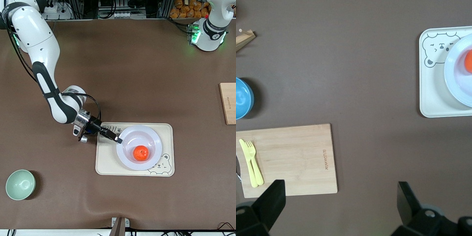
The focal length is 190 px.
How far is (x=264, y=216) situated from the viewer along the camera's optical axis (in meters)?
0.116

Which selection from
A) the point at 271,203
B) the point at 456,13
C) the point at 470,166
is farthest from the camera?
the point at 470,166

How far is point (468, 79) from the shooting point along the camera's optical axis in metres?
0.586

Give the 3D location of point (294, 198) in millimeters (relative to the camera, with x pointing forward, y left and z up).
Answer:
(662, 208, -284)

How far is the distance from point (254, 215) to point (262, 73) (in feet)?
1.950

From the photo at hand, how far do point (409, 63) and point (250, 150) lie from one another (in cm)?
58.5

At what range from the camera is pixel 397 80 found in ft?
1.958

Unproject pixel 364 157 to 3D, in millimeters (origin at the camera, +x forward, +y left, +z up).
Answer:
(634, -33, -130)

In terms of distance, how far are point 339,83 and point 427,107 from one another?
0.287 meters

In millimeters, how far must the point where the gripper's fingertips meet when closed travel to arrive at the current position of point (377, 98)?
469

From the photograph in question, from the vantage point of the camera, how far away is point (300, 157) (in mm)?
630

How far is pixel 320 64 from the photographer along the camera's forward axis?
0.599 metres

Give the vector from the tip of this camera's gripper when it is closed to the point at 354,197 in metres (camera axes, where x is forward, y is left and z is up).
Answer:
(0.491, -0.011, -0.211)

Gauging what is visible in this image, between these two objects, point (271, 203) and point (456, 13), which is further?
point (456, 13)

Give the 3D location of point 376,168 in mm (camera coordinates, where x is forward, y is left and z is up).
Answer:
(638, -75, -171)

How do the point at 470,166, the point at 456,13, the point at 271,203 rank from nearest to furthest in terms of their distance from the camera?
the point at 271,203, the point at 456,13, the point at 470,166

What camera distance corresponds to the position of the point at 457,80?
1.930 feet

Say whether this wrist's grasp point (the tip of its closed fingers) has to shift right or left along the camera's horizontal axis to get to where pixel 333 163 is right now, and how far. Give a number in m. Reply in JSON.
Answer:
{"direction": "left", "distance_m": 0.059}

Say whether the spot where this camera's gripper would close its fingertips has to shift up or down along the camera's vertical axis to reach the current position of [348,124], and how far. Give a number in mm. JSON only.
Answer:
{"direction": "up", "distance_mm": 42}

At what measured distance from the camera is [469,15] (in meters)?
0.564

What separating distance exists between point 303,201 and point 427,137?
478 millimetres

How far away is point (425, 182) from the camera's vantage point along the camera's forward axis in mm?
636

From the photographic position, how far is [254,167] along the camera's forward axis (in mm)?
632

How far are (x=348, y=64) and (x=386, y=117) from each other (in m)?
0.206

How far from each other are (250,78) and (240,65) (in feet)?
0.169

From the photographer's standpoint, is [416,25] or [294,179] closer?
[416,25]

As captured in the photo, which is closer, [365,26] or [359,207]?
[365,26]
